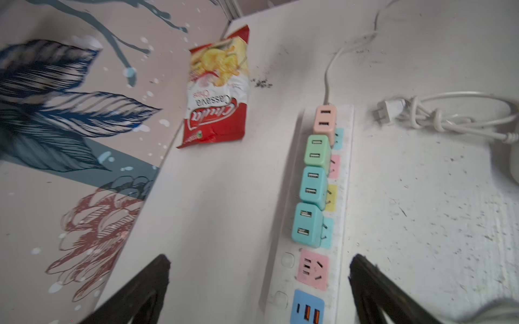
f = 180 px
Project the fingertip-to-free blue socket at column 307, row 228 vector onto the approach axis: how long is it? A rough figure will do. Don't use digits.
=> nine centimetres
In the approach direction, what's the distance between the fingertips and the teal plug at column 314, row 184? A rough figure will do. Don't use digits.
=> twelve centimetres
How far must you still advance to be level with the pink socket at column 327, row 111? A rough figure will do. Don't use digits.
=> twenty centimetres
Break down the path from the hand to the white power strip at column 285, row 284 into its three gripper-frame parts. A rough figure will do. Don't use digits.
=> right: four centimetres, then down: fourteen centimetres, then forward: seven centimetres
